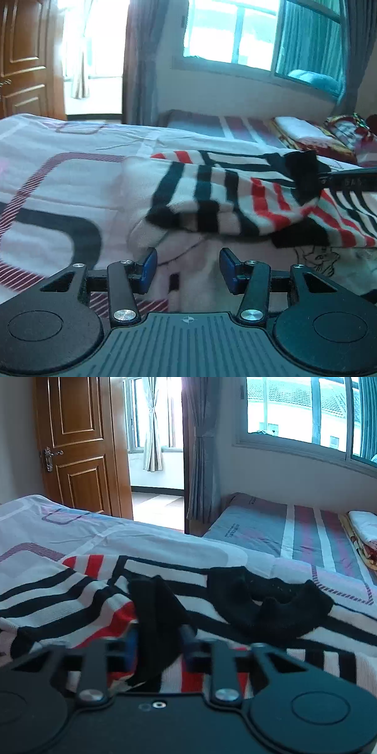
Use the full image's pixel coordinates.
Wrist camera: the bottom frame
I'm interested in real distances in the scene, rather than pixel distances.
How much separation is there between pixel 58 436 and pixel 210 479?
1.18 metres

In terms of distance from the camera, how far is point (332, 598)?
247 mm

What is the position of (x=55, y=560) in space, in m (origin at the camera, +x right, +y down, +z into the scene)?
(-0.202, -0.009, 0.313)

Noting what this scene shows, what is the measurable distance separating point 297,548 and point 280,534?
0.15 m

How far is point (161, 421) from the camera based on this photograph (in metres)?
2.87

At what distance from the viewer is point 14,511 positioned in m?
0.48

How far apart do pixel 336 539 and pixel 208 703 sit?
4.410ft

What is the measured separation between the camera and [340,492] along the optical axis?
4.482 feet

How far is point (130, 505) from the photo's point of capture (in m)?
2.23

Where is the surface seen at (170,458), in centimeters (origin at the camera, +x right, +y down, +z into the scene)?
(-22.7, -157.2, 313.0)

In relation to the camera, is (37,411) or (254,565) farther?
(37,411)

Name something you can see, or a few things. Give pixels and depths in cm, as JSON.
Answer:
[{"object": "wooden door", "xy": [79, 438], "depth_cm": 147.5}, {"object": "black collar", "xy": [268, 606], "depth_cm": 24.6}]

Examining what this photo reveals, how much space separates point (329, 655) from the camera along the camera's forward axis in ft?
0.58

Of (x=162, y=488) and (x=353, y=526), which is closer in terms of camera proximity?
(x=353, y=526)

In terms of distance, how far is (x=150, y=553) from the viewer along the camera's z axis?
1.098 feet

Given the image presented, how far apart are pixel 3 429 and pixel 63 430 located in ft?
1.56

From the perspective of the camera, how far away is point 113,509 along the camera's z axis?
200.5 cm

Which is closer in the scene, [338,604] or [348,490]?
[338,604]
